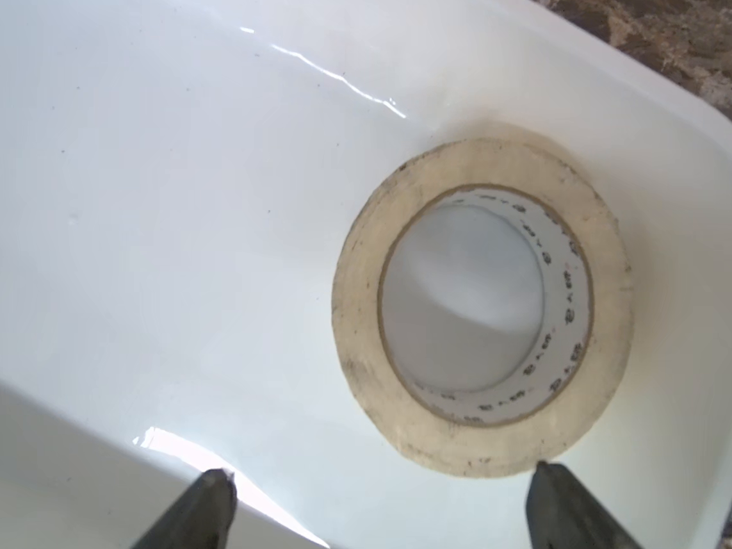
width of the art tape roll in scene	108 mm
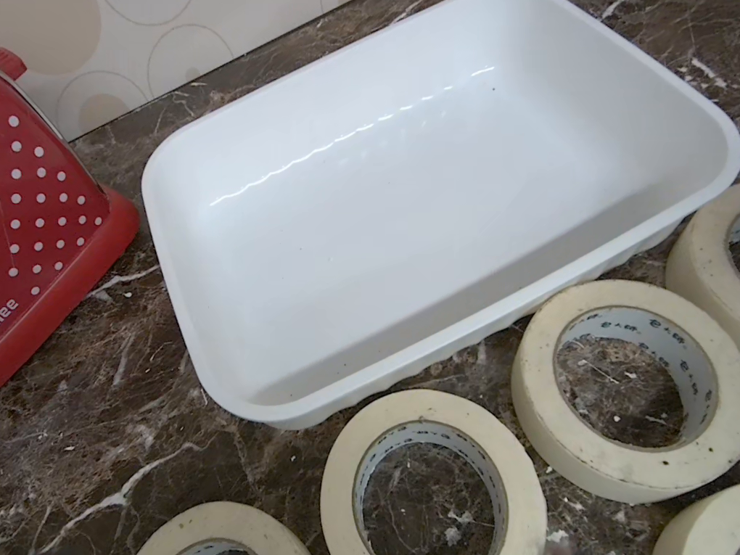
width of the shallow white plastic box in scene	351 mm
